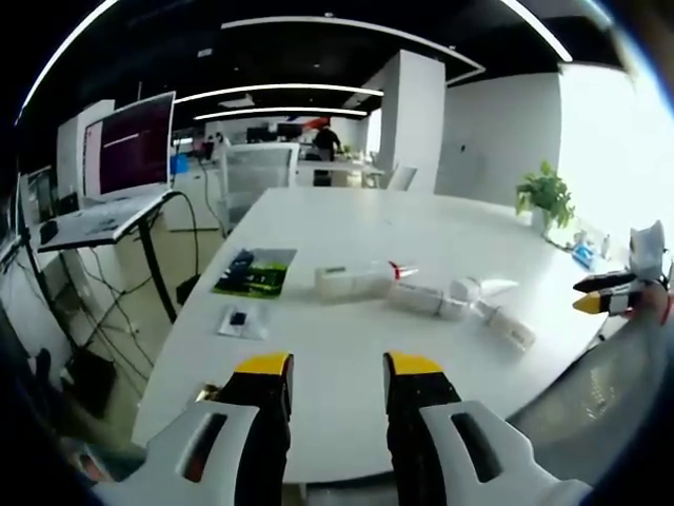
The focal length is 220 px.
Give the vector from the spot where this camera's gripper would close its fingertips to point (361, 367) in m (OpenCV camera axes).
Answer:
(0.025, 0.073, 0.094)

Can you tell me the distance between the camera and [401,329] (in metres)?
0.272

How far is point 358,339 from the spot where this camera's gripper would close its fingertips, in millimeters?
144

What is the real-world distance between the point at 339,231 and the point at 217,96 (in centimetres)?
590.6

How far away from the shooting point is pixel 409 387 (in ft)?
0.220

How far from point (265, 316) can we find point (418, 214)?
0.686 meters

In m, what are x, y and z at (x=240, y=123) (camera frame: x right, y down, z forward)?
(-2.669, -3.425, 4.808)

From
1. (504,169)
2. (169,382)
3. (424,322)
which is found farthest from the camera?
(504,169)

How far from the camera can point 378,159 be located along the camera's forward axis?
3316 millimetres

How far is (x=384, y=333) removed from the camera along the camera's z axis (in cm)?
26.5

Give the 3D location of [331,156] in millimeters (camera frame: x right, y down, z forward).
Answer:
(-193, -1903, 4151)

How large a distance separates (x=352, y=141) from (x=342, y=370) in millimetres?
6264

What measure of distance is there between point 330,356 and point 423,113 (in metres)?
3.360

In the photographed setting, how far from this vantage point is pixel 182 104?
3.585 metres

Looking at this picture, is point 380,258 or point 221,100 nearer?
point 380,258

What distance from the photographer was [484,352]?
0.742 feet

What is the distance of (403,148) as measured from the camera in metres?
2.760

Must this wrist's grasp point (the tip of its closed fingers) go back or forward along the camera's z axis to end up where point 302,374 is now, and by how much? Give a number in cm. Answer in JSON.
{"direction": "forward", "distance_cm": 8.1}

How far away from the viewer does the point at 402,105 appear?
98.57 inches

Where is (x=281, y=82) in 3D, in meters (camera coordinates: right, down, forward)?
(-1.412, -4.046, 4.067)

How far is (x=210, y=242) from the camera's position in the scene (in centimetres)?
219.2

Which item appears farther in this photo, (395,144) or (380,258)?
(395,144)

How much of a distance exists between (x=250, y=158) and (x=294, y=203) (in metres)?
0.516

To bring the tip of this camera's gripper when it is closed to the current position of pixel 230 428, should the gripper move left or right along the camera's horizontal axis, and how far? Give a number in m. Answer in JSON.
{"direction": "left", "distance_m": 0.031}

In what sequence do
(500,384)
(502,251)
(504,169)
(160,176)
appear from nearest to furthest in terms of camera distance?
(500,384) < (160,176) < (502,251) < (504,169)

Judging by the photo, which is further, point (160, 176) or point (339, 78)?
point (339, 78)

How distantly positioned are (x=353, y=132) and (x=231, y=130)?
3350mm
